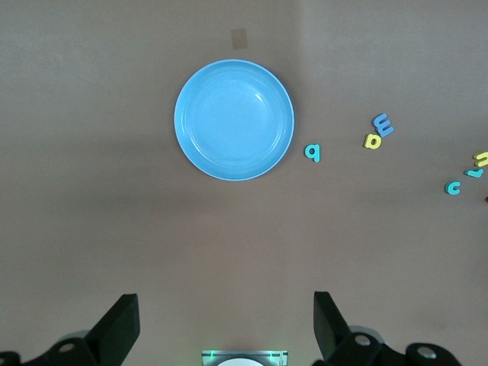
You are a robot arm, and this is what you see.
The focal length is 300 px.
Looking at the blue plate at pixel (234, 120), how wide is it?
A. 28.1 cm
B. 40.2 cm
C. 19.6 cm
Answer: C.
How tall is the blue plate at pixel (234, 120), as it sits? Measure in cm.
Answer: 1.9 cm
